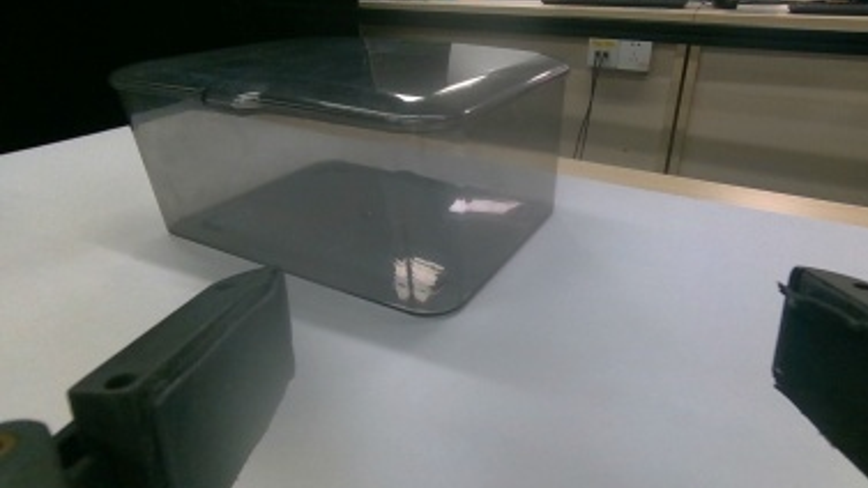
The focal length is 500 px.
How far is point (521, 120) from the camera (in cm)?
26.3
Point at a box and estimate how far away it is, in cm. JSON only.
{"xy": [351, 153], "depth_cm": 22.1}
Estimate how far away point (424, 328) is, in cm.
24.3
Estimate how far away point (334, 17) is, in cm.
132.2
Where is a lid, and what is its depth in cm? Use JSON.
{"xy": [392, 84], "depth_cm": 23.4}
